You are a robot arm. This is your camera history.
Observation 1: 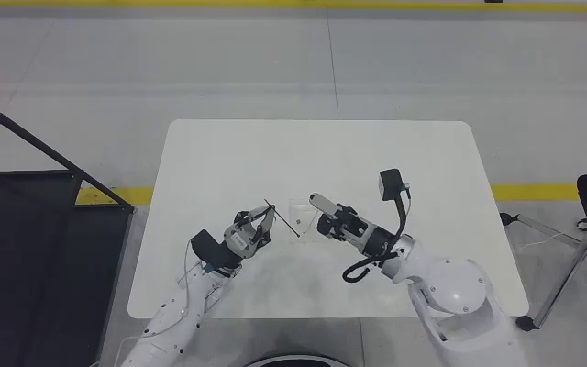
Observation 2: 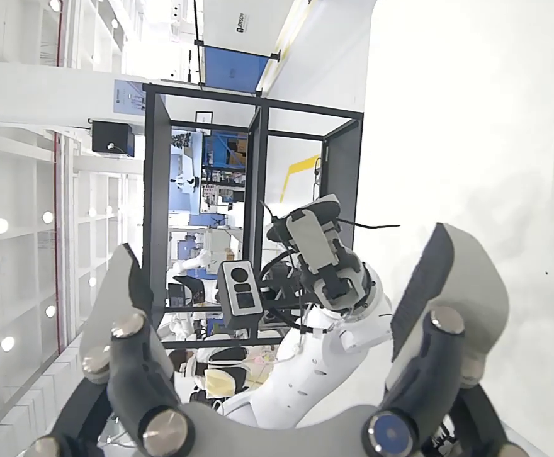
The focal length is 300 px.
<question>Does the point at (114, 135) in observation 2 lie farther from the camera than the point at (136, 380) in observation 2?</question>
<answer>Yes.</answer>
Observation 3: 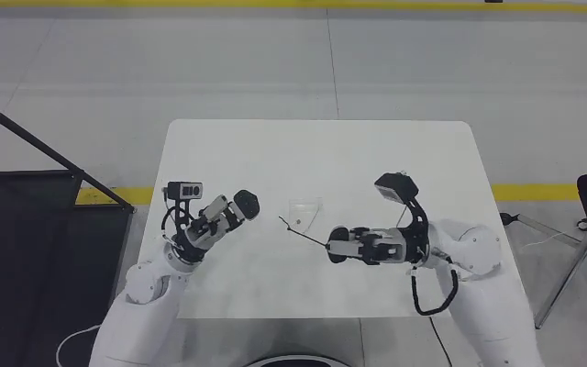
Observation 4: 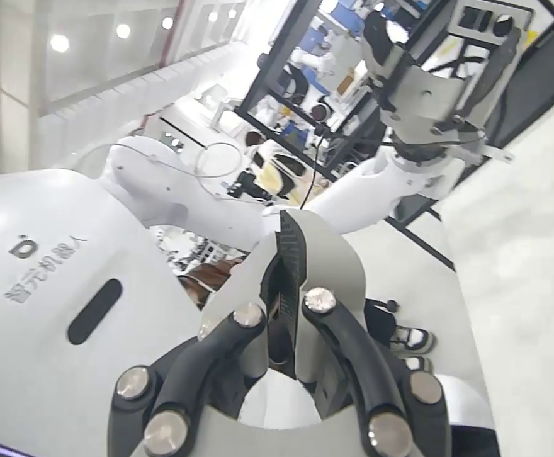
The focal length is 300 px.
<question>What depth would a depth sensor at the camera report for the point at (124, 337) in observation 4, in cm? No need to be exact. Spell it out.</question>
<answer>Thirty centimetres.</answer>
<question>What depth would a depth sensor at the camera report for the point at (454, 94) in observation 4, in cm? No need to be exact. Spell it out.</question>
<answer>Twenty-three centimetres.</answer>
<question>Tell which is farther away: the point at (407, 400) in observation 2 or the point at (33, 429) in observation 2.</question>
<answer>The point at (33, 429) in observation 2.</answer>
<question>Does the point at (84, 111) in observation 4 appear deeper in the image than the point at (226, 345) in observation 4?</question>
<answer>Yes.</answer>
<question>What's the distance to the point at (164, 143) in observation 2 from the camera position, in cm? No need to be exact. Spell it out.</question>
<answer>One hundred two centimetres.</answer>
